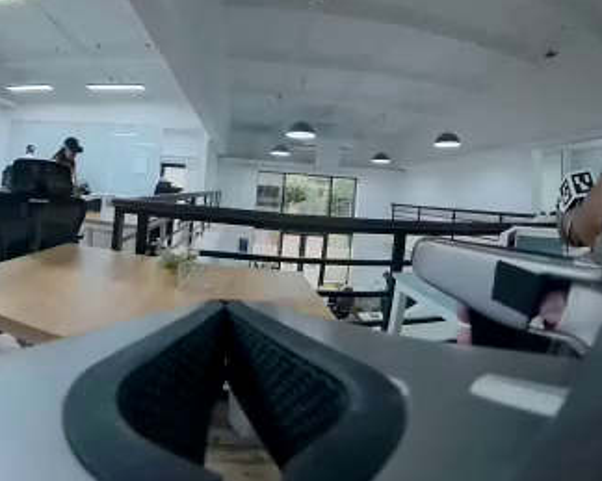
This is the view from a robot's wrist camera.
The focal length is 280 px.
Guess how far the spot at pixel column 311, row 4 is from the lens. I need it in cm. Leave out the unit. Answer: 300
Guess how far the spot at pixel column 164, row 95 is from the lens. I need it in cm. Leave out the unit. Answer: 499
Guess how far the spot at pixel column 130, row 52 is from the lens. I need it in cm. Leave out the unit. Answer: 392
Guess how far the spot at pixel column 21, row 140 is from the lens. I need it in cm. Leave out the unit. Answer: 387
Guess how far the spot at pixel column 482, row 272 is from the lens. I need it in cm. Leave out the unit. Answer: 13
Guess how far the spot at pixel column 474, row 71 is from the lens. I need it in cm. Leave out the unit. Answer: 469
